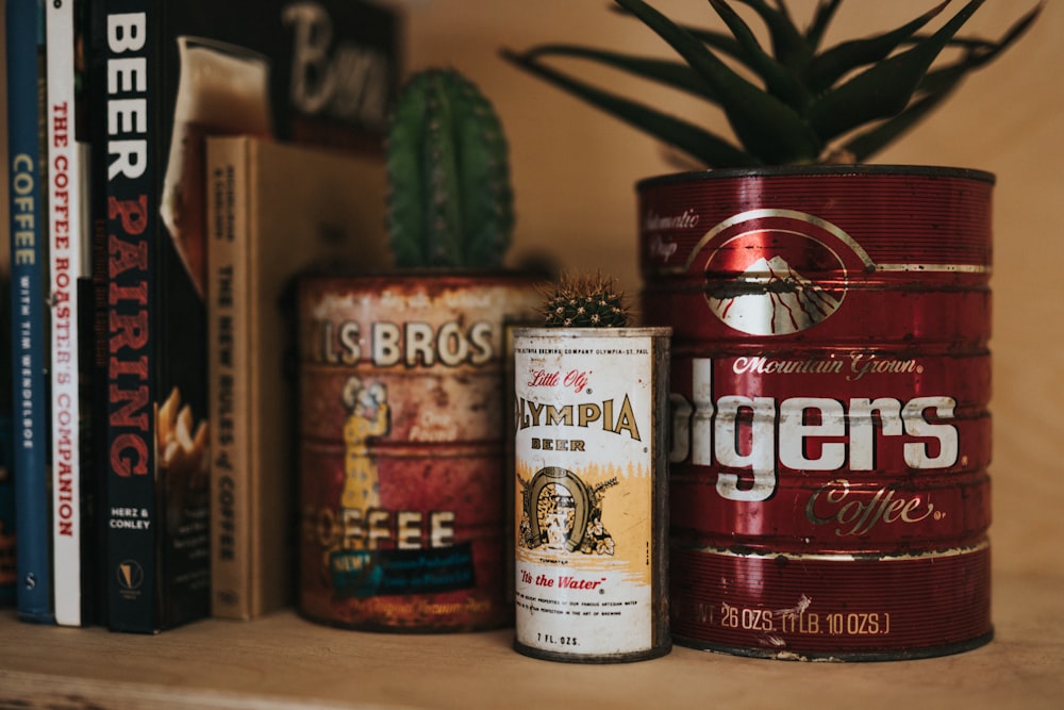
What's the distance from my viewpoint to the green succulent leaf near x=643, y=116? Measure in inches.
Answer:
28.5
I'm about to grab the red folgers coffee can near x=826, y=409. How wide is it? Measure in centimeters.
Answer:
11.3
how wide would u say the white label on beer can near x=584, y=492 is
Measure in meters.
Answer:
0.047
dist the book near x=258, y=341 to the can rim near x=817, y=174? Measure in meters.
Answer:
0.227
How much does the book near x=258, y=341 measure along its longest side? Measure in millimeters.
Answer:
187
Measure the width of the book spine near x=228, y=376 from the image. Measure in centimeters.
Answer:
1.5
